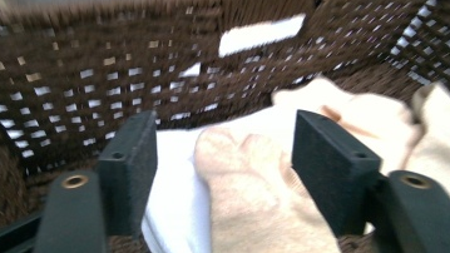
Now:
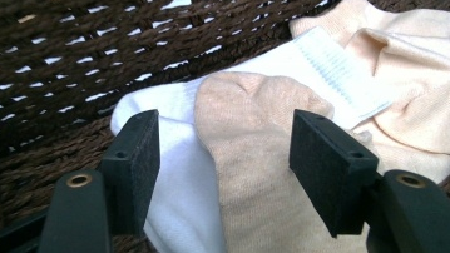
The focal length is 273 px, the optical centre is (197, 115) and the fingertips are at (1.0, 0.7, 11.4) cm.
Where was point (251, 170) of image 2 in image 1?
[235, 197]
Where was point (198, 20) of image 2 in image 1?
[203, 87]
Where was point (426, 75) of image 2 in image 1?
[369, 142]
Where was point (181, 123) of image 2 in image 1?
[183, 161]
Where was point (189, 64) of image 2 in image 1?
[191, 116]
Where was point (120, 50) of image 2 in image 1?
[143, 102]
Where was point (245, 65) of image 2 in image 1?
[234, 122]
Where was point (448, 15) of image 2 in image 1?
[391, 100]
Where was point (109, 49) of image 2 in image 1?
[136, 100]
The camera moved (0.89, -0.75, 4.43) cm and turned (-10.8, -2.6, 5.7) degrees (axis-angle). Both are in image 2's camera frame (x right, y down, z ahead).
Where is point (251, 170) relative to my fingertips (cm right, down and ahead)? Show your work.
In image 1: (235, 197)
Lens distortion: small
Corrected for the turn = (235, 197) rotated by (10.8, 2.6, -5.7) degrees = (251, 139)
Shift in y = 139 - 170 = -31 px
Pixels from centre = 139 - 115 = 24 px
Depth = (focal length · move down - pixels from centre · move ahead) / shift = (273 · (-0.75) - 24 · 4.43) / (-31) = (-204.75 - 106.32) / (-31) = -311.07 / (-31) = 10.0 cm
Right of the camera = (x - centre x) · depth / focal length = (251 - 197) · 10.0 / 273 = 2.0 cm
Down from the camera = (y - centre y) · depth / focal length = (170 - 115) · 10.0 / 273 = 2.0 cm
From the fingertips = (right, down, depth) - fingertips = (2.0, 2.0, 10.0) - (1.0, 0.7, 11.4) = (1.0, 1.3, -1.4) cm
Between the fingers? yes
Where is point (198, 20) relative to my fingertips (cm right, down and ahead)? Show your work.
In image 1: (203, 87)
Lens distortion: small
Corrected for the turn = (203, 87) rotated by (10.8, 2.6, -5.7) degrees = (210, 32)
Shift in x = 210 - 198 = 12 px
Pixels from centre = 210 - 197 = 13 px
Depth = (focal length · move right - pixels from centre · move ahead) / shift = (273 · 0.89 - 13 · 4.43) / 12 = (242.97 - 57.59) / 12 = 185.38 / 12 = 15.4 cm
Right of the camera = (x - centre x) · depth / focal length = (198 - 197) · 15.4 / 273 = 0.1 cm
Down from the camera = (y - centre y) · depth / focal length = (20 - 115) · 15.4 / 273 = -5.4 cm
From the fingertips = (right, down, depth) - fingertips = (0.1, -5.4, 15.4) - (1.0, 0.7, 11.4) = (-0.9, -6.1, 4.0) cm
Between the fingers? no
